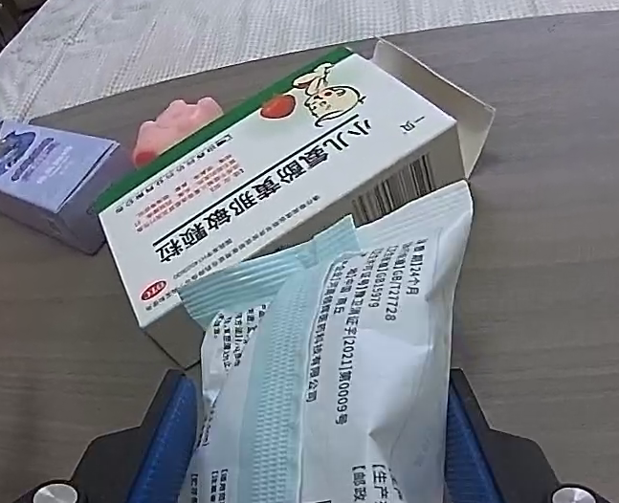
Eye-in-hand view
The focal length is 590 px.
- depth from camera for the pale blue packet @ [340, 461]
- 0.094 m
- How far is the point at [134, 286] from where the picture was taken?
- 0.191 m
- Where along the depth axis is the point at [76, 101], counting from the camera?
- 0.569 m
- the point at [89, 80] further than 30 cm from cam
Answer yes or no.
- yes
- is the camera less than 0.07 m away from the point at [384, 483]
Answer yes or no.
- no
